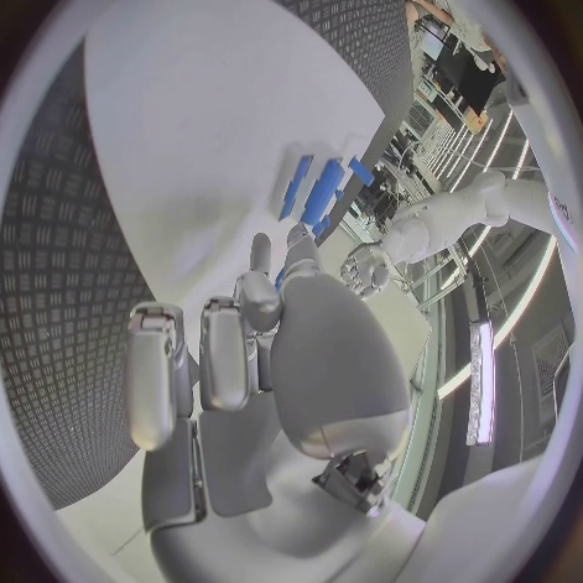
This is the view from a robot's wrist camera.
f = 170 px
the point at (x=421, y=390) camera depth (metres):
1.76
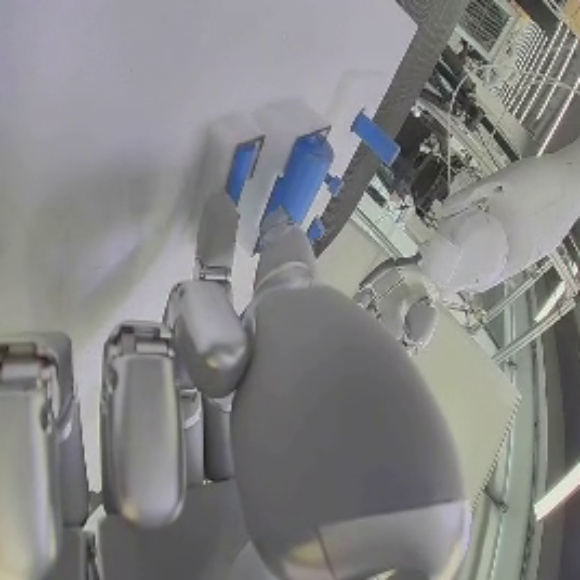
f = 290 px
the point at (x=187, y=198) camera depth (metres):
0.11
